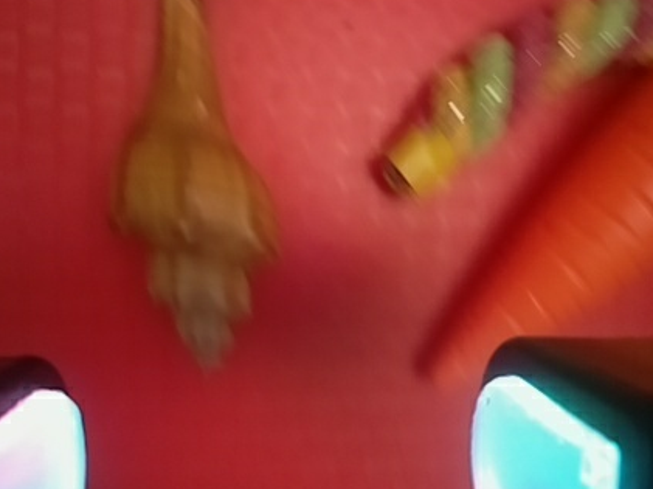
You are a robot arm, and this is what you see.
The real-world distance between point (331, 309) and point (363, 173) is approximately 34 millimetres.
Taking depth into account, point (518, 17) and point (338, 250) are 72 millimetres apart.
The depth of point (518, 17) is 126 millimetres.
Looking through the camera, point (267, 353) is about 127 millimetres away.
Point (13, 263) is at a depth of 113 millimetres.
